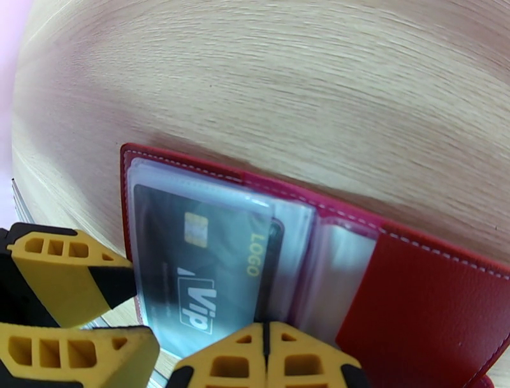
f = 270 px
Question: Would the card holder at (417, 306) remain out of reach after the fingertips travel 20 millimetres straight toward it? Return a boolean.
Answer: True

Question: Horizontal position check: is the card holder at (417, 306) right or left of the grey credit card in the image?
Answer: Right.

